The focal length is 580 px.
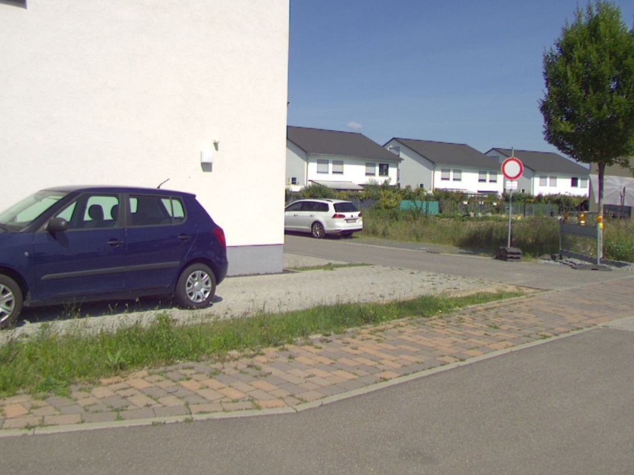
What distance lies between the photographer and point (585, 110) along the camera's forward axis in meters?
14.8

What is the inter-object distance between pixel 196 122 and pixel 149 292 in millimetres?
4050

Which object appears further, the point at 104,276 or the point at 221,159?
the point at 221,159

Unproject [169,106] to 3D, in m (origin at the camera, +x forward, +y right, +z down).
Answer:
(9.52, -2.49, -2.13)

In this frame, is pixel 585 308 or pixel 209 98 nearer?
pixel 585 308

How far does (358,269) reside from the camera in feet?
39.6

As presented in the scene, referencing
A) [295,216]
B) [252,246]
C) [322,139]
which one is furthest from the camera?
[322,139]

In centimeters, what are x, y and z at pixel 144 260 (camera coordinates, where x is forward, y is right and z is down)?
(664, -202, 26)

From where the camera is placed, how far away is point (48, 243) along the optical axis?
583cm

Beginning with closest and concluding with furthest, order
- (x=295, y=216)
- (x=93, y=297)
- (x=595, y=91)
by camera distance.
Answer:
(x=93, y=297), (x=595, y=91), (x=295, y=216)

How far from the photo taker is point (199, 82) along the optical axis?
9.91 m

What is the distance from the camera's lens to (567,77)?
15.4 m

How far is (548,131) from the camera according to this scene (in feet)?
52.6

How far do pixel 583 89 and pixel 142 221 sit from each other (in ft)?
39.0

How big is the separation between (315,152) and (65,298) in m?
54.0

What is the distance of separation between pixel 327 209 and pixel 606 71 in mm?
10164

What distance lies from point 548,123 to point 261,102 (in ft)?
29.5

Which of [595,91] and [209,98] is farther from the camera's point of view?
[595,91]

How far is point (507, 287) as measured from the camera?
33.2 feet

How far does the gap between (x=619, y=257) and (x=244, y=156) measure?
10800 millimetres

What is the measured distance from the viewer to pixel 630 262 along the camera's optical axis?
50.8ft

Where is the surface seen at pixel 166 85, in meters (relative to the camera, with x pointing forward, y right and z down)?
(9.44, -2.52, -2.47)

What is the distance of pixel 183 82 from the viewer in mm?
9667
